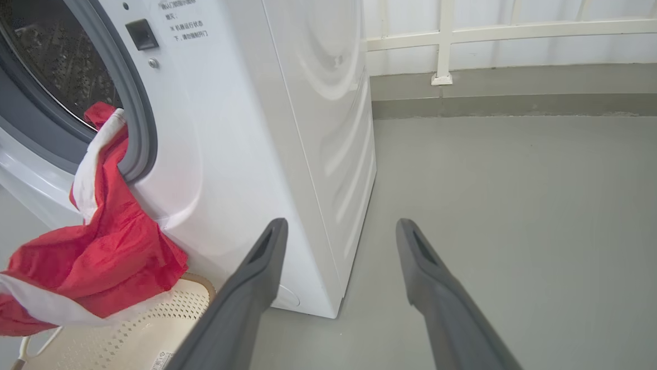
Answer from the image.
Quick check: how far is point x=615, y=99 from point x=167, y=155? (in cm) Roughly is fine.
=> 104 centimetres
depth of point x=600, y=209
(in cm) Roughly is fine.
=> 49 centimetres
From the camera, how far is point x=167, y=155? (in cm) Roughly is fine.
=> 30 centimetres
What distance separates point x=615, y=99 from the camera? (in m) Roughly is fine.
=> 0.68 metres
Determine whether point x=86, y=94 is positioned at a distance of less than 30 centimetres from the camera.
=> nope
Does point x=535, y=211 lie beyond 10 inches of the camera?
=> yep
